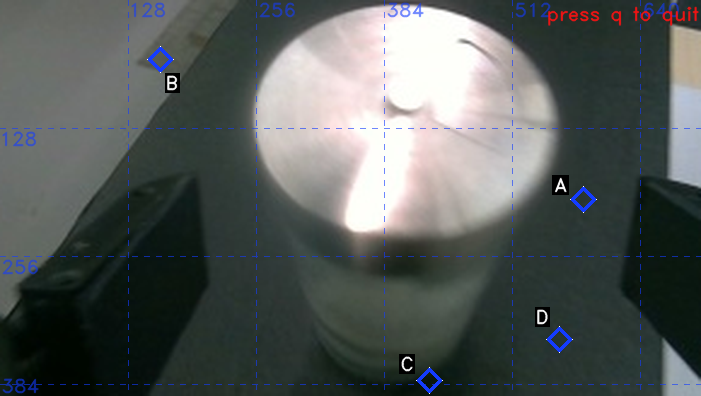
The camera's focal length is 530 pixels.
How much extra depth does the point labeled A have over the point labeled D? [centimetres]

2.4

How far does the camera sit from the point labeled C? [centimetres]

14.9

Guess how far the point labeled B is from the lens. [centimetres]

133.3

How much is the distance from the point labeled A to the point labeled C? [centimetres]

8.1

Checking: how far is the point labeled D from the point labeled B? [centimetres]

136.2

